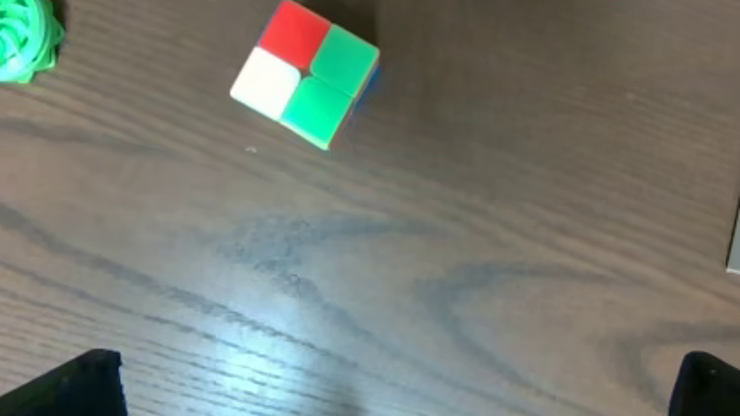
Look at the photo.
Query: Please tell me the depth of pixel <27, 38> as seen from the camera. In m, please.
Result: about 0.271 m
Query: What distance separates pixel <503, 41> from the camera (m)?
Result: about 0.302 m
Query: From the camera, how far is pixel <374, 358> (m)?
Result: about 0.312 m
